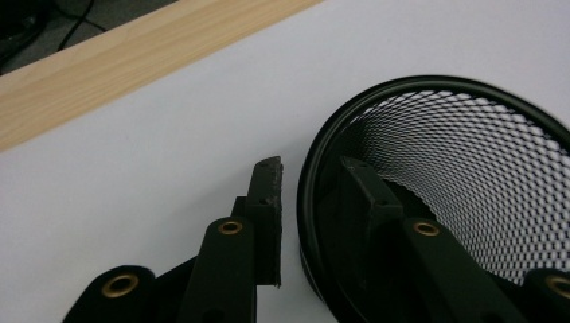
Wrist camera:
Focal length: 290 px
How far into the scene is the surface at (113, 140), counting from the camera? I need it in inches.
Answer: 8.3 in
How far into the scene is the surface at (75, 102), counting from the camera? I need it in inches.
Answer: 9.8 in
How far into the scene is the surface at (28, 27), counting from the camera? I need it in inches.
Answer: 50.7 in
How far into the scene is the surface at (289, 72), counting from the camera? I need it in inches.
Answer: 9.0 in
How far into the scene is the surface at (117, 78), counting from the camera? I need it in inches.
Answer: 10.2 in
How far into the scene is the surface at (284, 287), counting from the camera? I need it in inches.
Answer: 6.7 in
